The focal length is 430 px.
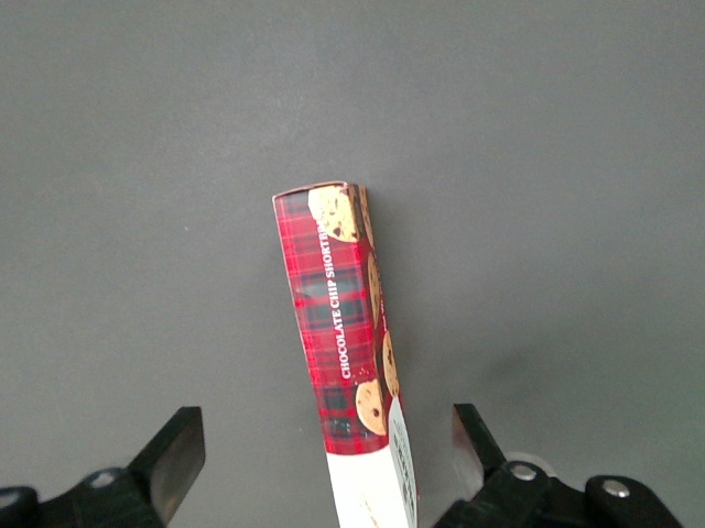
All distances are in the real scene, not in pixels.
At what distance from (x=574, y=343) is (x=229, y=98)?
0.983 ft

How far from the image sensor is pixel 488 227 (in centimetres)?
29.6

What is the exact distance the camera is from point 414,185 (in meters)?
0.297

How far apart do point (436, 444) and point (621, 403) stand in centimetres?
13.6

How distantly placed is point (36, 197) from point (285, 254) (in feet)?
0.764

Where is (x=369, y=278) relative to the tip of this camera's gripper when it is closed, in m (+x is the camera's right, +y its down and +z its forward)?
(0.020, -0.047, 0.081)

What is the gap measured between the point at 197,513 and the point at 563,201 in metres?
0.371

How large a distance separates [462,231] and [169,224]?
0.214 m

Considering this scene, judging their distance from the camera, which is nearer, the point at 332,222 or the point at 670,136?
the point at 332,222

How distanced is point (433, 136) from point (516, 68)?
6.8cm

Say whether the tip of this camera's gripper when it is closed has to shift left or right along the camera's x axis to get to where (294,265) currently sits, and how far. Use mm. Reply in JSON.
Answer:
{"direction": "left", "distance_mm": 20}

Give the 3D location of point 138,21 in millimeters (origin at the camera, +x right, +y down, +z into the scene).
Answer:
(-153, -175, 298)

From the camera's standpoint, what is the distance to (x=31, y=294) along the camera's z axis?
33.4 cm

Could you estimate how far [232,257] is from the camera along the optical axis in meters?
0.315

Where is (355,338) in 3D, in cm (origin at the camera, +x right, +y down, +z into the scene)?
(0.0, 3.6, 22.6)

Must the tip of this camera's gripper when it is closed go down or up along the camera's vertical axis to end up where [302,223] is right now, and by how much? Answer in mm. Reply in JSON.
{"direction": "up", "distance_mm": 76}

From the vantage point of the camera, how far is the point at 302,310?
0.227 m

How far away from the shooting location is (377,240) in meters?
0.304

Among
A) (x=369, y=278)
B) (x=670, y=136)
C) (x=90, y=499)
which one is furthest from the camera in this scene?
(x=670, y=136)

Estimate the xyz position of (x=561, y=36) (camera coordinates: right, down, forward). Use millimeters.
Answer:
(133, -151, 275)

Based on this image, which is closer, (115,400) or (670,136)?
(670,136)

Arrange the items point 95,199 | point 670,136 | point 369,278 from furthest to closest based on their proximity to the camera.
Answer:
point 95,199
point 670,136
point 369,278

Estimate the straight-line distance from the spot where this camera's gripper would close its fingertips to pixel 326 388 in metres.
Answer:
0.069

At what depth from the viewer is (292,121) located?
11.73 inches

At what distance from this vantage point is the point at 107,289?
1.075ft

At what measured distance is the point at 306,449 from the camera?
33.2 cm

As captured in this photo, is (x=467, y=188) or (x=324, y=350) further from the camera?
(x=467, y=188)
